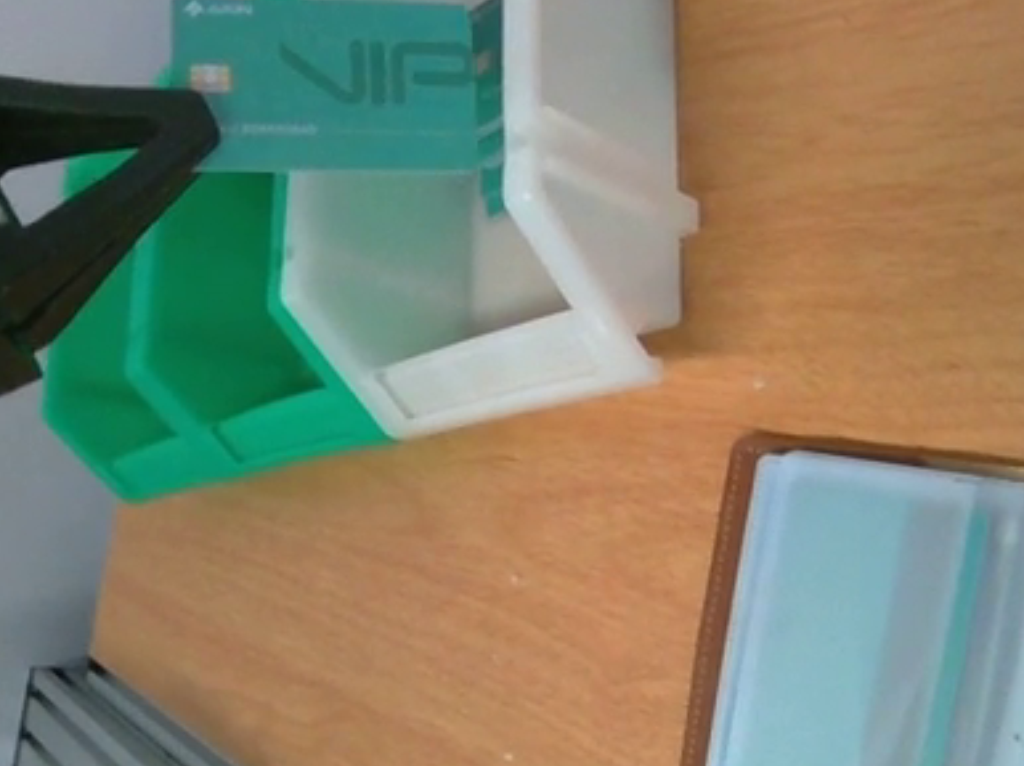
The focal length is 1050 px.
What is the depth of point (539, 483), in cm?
36.4
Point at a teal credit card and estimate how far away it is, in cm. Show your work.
Location: (359, 86)
Opposite edges: (176, 83), (473, 83)
Span in the image = 473 - 176 = 297 px
True span ≈ 8.4 cm
Depth = focal length · true span / span in the image = 1050 · 8.4 / 297 = 29.7 cm
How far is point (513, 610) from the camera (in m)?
0.366
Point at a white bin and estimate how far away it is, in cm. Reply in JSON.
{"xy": [460, 316], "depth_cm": 39.8}
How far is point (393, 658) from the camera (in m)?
0.414
